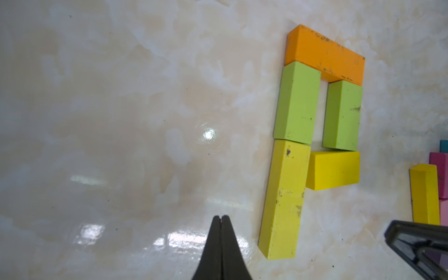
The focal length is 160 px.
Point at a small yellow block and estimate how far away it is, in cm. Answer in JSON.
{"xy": [333, 169], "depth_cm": 14.4}
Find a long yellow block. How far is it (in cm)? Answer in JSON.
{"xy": [283, 202], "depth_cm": 12.6}
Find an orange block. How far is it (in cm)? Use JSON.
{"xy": [310, 49], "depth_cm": 13.1}
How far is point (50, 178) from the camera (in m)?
0.09
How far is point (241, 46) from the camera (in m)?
0.13
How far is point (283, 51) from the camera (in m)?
0.14
